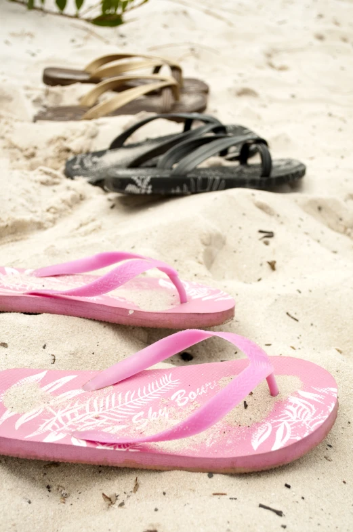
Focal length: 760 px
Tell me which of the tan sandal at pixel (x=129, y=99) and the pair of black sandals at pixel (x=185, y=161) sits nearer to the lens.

the pair of black sandals

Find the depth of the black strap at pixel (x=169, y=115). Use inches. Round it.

approx. 36 in

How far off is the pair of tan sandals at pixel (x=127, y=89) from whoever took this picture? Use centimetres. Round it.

approx. 115 cm

